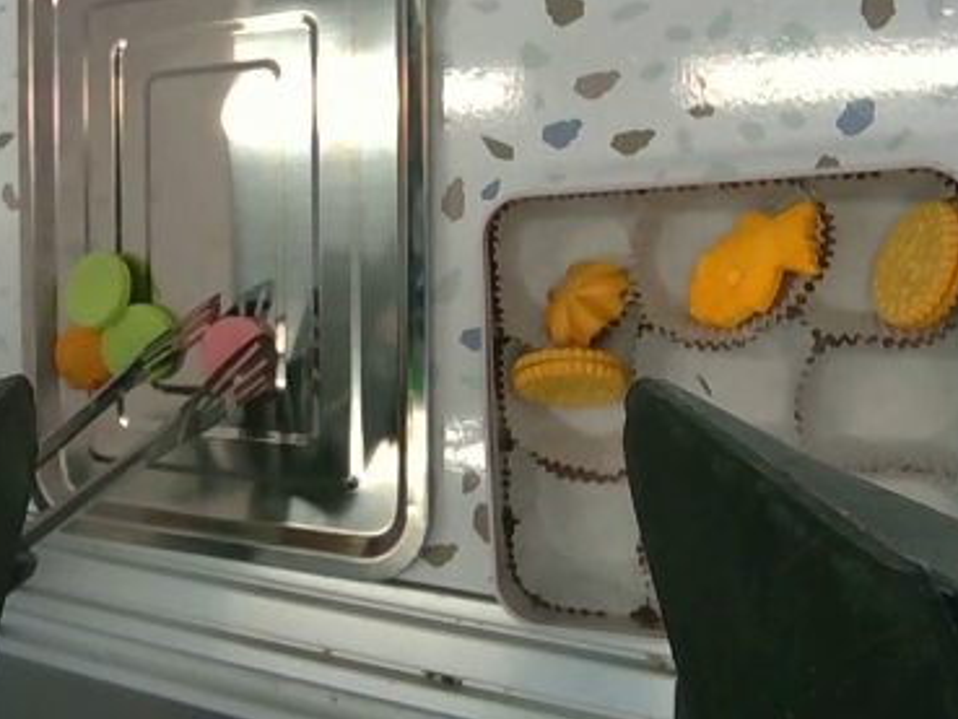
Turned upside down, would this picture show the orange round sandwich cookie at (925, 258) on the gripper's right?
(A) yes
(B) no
(B)

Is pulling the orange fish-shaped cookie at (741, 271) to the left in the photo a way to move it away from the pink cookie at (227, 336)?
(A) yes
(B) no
(B)

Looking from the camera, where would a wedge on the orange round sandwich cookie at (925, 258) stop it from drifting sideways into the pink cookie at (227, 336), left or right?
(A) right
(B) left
(B)

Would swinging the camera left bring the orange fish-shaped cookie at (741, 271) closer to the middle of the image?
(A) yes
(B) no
(B)

